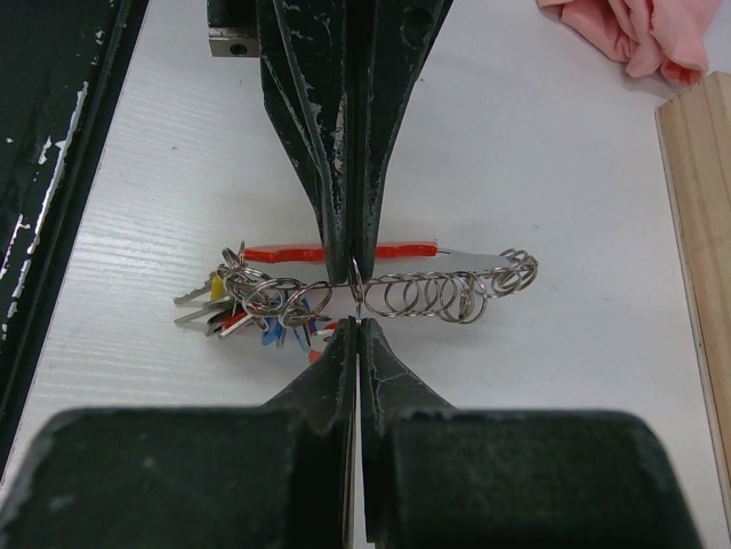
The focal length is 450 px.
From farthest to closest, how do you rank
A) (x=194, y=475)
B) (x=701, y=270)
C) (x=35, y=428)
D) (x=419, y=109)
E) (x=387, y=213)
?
(x=701, y=270) → (x=419, y=109) → (x=387, y=213) → (x=35, y=428) → (x=194, y=475)

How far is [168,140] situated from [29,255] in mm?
88

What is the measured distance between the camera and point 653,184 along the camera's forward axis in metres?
0.355

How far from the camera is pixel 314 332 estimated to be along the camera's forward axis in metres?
0.235

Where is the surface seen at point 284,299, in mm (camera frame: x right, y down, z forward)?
(-28, 8, 154)

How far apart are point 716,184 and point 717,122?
0.047m

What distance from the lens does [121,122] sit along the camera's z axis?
0.766 feet

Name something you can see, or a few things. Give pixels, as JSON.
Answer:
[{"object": "keyring", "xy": [456, 287]}]

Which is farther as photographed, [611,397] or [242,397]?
[611,397]

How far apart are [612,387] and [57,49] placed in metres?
0.381

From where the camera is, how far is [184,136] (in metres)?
0.242

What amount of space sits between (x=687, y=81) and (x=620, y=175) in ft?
0.392

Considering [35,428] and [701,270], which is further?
[701,270]

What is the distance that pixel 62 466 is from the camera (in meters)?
0.031

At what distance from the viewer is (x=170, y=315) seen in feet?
0.716

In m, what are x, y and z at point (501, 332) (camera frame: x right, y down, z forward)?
(0.085, 0.035, 0.276)

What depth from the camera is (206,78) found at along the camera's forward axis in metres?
0.255

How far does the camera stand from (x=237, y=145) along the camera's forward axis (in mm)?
251
